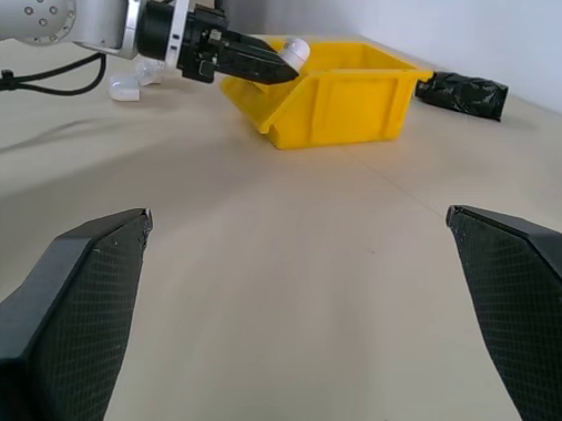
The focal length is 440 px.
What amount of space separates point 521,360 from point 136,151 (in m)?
0.353

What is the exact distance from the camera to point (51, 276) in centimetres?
6.7

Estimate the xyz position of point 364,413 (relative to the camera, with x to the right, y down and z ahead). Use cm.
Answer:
(3.7, 9.0, 19.2)

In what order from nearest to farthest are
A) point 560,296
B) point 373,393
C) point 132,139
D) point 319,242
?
point 560,296 → point 373,393 → point 319,242 → point 132,139

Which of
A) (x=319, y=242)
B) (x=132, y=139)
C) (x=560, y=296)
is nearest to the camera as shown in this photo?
(x=560, y=296)

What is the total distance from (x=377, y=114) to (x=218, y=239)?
0.235 m

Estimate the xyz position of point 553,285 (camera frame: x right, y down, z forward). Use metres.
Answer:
(0.042, 0.012, 0.067)

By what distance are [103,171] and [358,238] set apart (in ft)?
0.666

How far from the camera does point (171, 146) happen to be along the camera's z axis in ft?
1.283

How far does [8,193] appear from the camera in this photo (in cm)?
29.8

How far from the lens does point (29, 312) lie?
6.0cm

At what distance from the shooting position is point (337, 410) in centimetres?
19.2

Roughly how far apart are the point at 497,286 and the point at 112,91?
44.9 centimetres

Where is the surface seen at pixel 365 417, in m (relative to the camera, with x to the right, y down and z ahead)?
(0.037, 0.091, 0.191)

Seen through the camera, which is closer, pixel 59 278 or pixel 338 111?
pixel 59 278

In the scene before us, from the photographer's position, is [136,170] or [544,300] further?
[136,170]

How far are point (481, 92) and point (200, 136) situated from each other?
1.265 feet

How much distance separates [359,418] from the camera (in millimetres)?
190

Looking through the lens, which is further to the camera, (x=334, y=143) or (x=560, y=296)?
(x=334, y=143)

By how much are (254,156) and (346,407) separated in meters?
0.249

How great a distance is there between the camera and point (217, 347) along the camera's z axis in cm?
21.0

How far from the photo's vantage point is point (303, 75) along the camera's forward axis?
37.9 centimetres

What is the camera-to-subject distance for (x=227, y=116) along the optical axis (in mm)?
465
